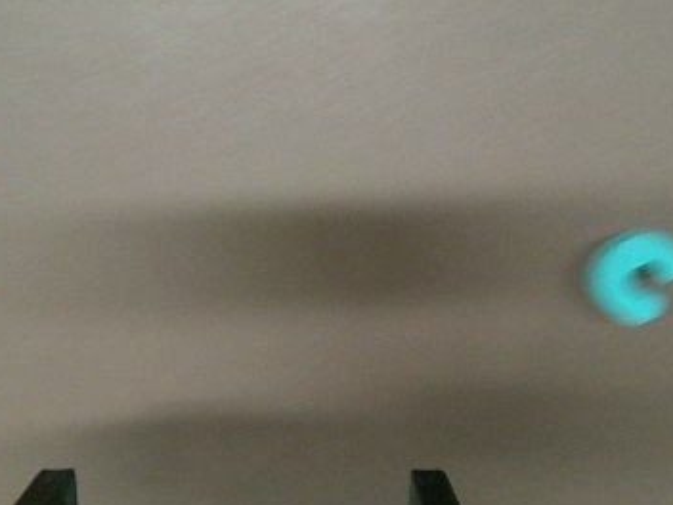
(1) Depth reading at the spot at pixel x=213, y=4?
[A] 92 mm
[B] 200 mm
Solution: B
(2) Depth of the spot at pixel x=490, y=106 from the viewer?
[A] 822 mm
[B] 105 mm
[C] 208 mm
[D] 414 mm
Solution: C
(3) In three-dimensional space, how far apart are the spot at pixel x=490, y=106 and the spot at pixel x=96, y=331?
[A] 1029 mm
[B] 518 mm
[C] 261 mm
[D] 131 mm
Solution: D
